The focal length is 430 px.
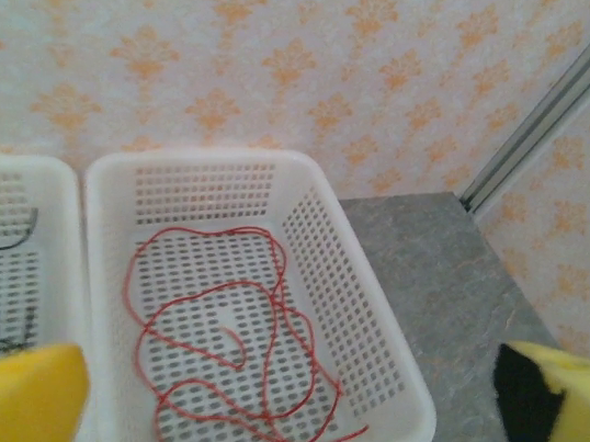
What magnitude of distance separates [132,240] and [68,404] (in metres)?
0.43

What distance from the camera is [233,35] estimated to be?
1.290 ft

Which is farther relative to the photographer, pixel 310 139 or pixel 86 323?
pixel 310 139

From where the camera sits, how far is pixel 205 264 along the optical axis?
51.2 centimetres

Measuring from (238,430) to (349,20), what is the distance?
1.353 ft

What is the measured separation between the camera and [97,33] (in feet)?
1.15

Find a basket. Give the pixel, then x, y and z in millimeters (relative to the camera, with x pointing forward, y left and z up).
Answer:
[360, 292], at (445, -66, -72)

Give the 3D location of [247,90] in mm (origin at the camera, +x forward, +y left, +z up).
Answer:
(448, 50, 137)

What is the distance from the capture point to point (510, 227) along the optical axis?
72.8cm

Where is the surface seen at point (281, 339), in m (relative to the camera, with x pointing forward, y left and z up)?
(0.481, 0.015, -0.131)

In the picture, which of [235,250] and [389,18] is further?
[235,250]

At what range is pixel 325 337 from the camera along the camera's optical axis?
0.48 m

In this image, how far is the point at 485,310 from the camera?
0.60 metres

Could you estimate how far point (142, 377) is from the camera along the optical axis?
404mm

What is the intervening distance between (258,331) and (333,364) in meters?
0.09

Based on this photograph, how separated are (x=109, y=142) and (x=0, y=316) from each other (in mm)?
200

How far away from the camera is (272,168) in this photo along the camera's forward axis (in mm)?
529

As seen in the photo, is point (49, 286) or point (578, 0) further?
point (578, 0)
